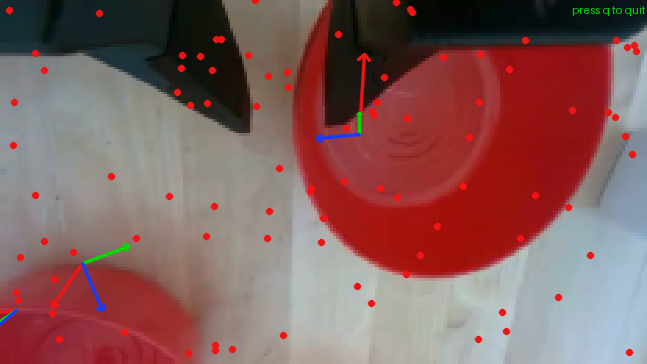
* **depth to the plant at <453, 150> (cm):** 15.1
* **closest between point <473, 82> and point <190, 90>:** point <190, 90>
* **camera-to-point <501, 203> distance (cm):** 13.8
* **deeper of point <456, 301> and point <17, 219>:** point <456, 301>
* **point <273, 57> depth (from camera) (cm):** 13.5
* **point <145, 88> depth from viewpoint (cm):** 12.8
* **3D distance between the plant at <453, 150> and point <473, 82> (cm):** 3.1
